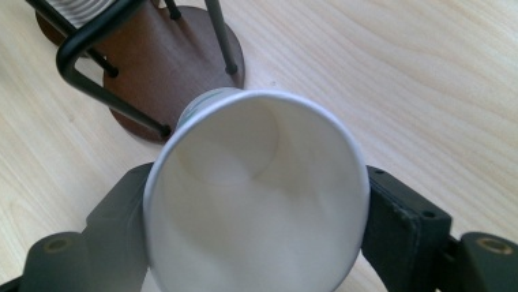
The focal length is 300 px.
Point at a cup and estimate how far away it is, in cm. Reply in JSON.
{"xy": [255, 201], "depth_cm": 14.8}
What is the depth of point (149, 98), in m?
0.216
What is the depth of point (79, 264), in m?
0.057
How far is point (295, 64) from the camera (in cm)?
21.4
